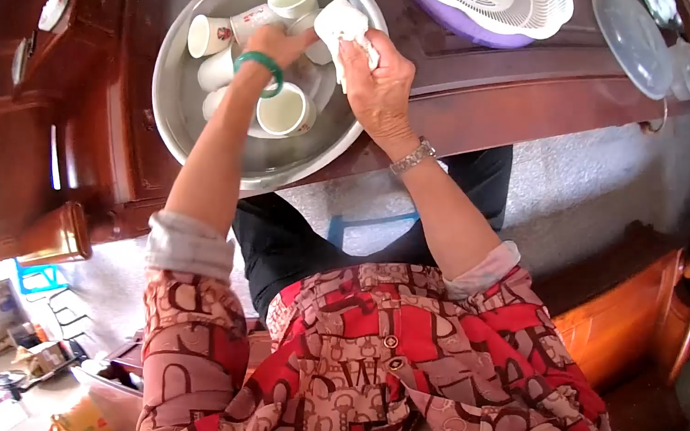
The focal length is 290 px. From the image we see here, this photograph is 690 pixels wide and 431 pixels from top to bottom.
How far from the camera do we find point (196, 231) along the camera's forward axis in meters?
0.207

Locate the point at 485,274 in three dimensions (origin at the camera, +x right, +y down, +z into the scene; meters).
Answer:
(0.141, 0.061, 0.257)

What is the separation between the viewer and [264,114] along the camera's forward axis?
1.118 ft

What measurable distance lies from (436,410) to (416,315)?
106 millimetres

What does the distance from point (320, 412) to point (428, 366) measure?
0.090 m

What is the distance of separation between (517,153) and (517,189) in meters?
0.125

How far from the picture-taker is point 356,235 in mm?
976

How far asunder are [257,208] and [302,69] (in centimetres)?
27.1

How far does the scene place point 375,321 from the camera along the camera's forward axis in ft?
0.800

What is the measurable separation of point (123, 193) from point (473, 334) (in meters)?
0.924

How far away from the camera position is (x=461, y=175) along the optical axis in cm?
47.7

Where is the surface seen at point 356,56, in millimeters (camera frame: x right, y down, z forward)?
(13, -148, 238)

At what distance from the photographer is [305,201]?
976 mm

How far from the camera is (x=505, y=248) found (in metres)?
0.261

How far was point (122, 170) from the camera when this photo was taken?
674 mm

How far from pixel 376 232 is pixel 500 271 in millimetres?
709

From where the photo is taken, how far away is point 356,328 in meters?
0.238

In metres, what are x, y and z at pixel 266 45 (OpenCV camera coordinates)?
(-0.087, -0.194, 0.275)
